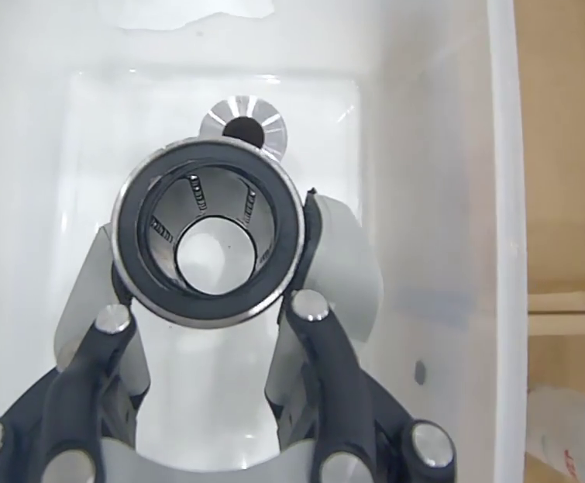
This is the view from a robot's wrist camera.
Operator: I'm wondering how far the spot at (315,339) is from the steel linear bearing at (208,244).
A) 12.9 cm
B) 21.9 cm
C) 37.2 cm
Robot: A
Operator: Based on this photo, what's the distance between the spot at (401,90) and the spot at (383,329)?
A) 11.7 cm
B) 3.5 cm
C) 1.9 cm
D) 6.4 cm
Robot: A
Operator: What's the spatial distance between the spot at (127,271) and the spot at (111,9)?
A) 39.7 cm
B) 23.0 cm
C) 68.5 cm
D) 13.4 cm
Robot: D
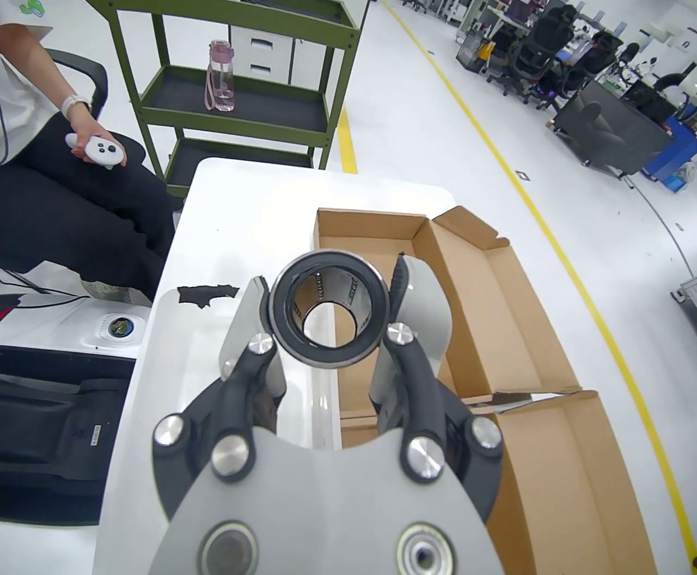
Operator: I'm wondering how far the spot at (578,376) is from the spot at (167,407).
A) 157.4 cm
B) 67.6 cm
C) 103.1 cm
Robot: A
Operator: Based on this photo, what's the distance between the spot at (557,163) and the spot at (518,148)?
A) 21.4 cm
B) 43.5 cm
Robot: B
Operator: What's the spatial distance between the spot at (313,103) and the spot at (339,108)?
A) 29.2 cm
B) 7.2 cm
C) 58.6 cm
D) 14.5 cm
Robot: A
